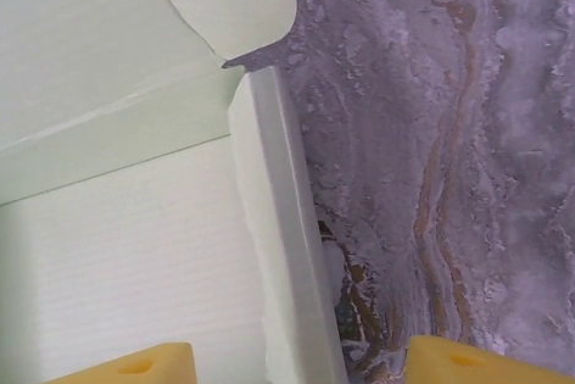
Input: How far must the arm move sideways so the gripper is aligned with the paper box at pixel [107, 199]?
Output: That's 73mm left.
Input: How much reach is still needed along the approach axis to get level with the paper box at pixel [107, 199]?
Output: About 93mm.
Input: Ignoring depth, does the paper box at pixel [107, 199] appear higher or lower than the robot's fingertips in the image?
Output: The paper box at pixel [107, 199] is higher in the image.
